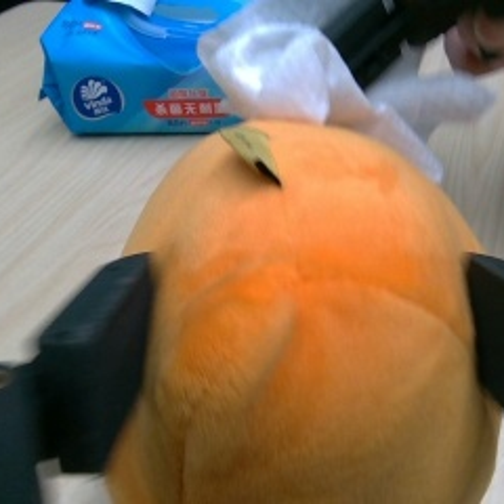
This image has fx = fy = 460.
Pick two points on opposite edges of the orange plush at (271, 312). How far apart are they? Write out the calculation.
Real size: about 5.9 cm
Endpoints: (156, 312), (469, 312)
Size in pixels = 469 - 156 = 313 px
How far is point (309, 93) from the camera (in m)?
0.12
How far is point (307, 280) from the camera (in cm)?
7.8
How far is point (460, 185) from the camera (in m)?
0.27
